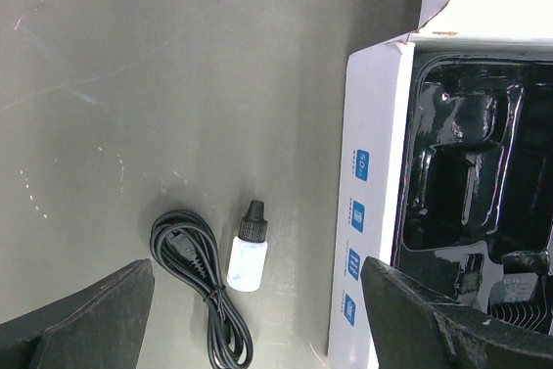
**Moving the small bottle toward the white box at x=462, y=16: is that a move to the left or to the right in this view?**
right

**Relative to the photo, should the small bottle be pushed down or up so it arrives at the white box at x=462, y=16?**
up

